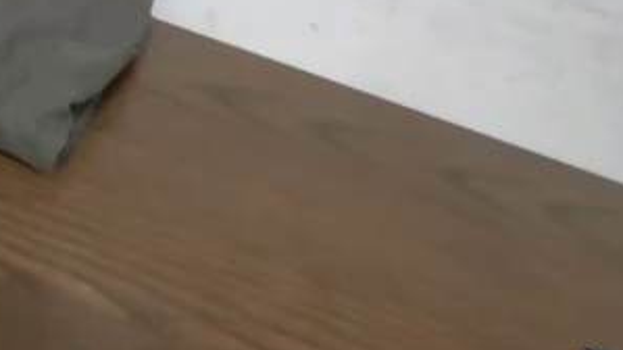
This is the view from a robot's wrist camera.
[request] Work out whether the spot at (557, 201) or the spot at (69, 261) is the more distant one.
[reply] the spot at (557, 201)
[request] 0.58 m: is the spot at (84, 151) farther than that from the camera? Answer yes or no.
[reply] no
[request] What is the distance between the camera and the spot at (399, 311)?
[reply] 0.394 m
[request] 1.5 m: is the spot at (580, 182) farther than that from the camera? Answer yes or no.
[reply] no
